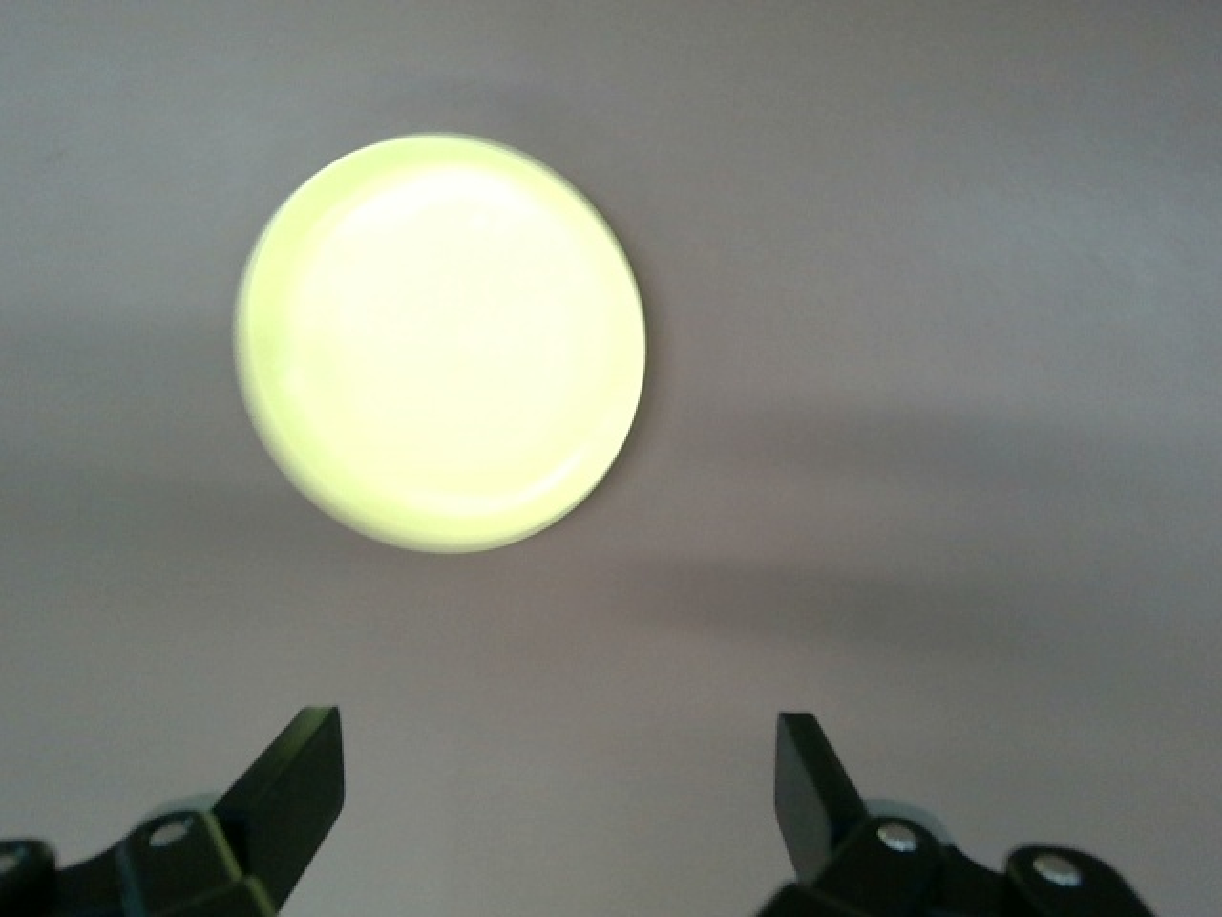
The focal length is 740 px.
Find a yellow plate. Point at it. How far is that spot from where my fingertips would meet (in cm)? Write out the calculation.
Where the fingertips would meet: at (567, 730), depth ≈ 16.4 cm
Yellow plate: at (440, 333), depth ≈ 34.6 cm
Ahead = object depth − fingertip depth = 34.6 − 16.4 = 18.2 cm
Right of the fingertips ≈ -7.2 cm
Down from the fingertips ≈ -12.0 cm
Distance = √(ahead² + right² + down²) = √(18.2² + (-7.2)² + (-12.0)²) = 23.0 cm
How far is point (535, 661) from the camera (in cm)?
38.5
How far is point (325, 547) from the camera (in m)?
0.375
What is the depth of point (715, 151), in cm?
32.7
